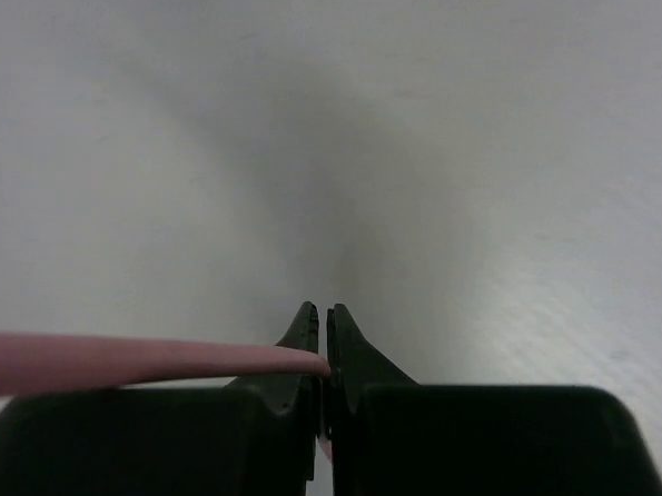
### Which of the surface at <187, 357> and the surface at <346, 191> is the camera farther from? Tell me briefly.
The surface at <346, 191>.

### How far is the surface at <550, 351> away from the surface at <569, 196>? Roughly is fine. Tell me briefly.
~0.06 metres

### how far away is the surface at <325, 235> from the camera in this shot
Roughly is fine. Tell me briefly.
Looks like 0.18 metres.

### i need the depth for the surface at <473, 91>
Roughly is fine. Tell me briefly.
Estimated at 0.17 metres.

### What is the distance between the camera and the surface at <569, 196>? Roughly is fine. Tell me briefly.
Around 0.16 metres.

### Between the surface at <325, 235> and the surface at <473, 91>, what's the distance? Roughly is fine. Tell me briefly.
Approximately 0.08 metres.

